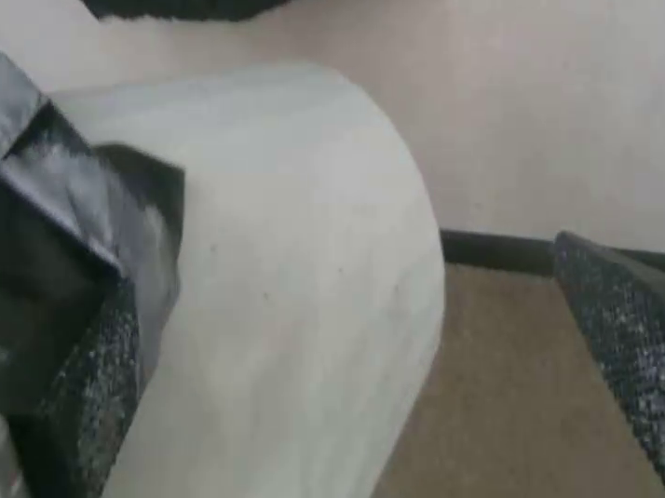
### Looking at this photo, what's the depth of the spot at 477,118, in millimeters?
Approximately 449 mm

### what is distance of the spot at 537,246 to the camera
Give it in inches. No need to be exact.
Approximately 23 in

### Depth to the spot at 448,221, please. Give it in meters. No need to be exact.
Approximately 0.60 m

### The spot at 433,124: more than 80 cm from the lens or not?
No

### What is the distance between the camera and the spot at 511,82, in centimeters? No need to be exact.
Approximately 40 cm

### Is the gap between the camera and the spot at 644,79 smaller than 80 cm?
Yes

